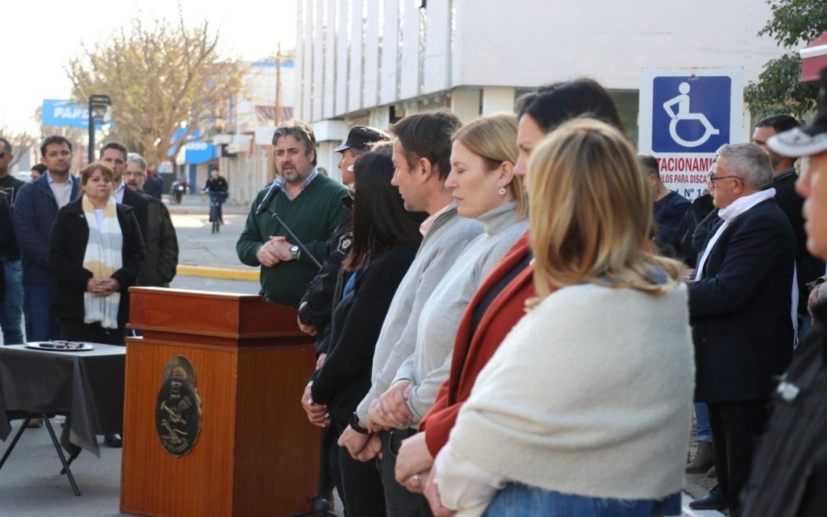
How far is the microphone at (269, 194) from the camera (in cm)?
678.1
